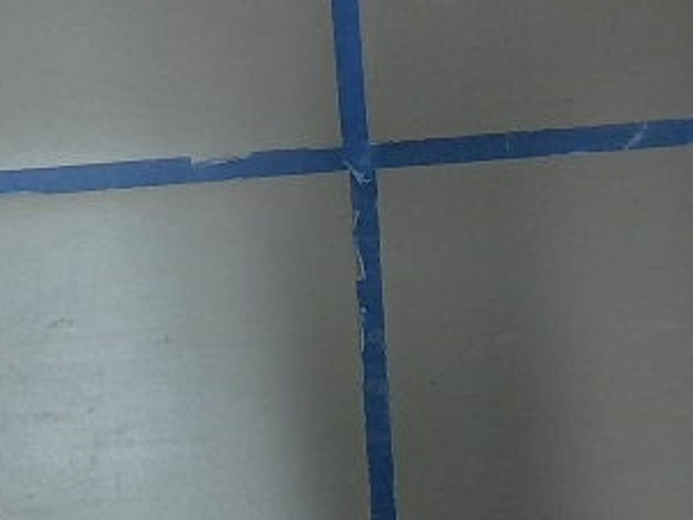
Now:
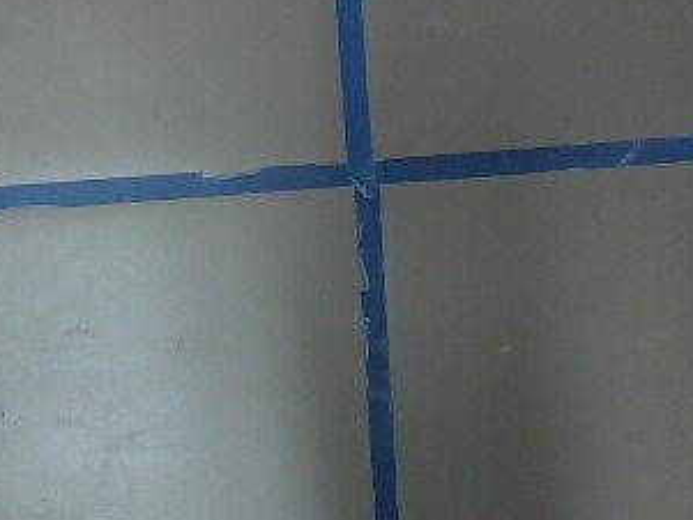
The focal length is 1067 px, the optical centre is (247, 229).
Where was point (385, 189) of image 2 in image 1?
[382, 174]
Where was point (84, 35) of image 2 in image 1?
[65, 14]
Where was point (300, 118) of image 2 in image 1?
[293, 100]
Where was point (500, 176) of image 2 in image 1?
[502, 160]
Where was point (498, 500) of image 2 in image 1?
[498, 494]
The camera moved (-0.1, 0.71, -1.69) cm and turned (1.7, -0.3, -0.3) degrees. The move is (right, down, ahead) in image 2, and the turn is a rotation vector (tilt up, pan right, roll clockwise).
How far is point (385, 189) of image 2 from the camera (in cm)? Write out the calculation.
Match in image 1: (382, 174)
Lens distortion: small
With the camera's turn undone = (382, 174) rotated by (-1.7, 0.3, 0.3) degrees = (388, 206)
Shift in y = 206 - 189 = 17 px
Pixels from centre = 206 - 229 = -23 px
Depth = (focal length · move down - pixels from centre · move ahead) / shift = (1067 · 0.71 - (-23) · (-1.69)) / 17 = (757.57 - 38.87) / 17 = 718.7 / 17 = 42.3 cm
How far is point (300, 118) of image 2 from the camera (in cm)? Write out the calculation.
Match in image 1: (293, 100)
Lens distortion: small
With the camera's turn undone = (293, 100) rotated by (-1.7, 0.3, 0.3) degrees = (299, 132)
Shift in y = 132 - 118 = 14 px
Pixels from centre = 132 - 229 = -97 px
Depth = (focal length · move down - pixels from centre · move ahead) / shift = (1067 · 0.71 - (-97) · (-1.69)) / 14 = (757.57 - 163.93) / 14 = 593.64 / 14 = 42.4 cm
